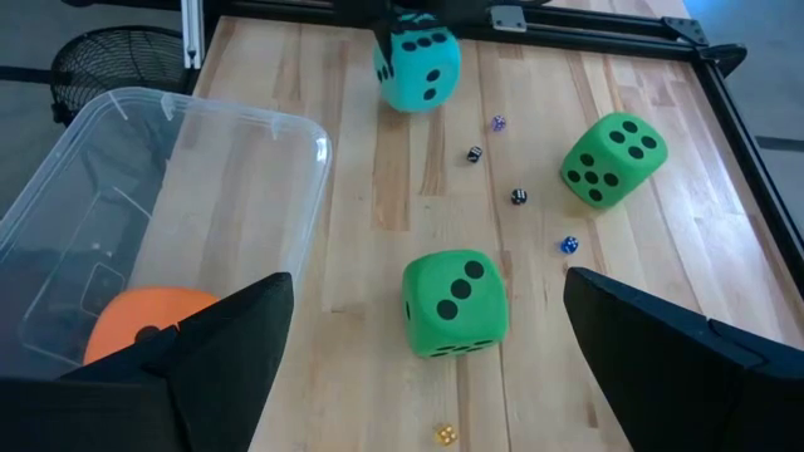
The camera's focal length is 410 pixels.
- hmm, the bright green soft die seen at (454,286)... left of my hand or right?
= right
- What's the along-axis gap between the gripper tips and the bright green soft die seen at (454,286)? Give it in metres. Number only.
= 0.204
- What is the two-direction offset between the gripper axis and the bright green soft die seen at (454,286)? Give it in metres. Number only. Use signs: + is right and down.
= 0.034, 0.113
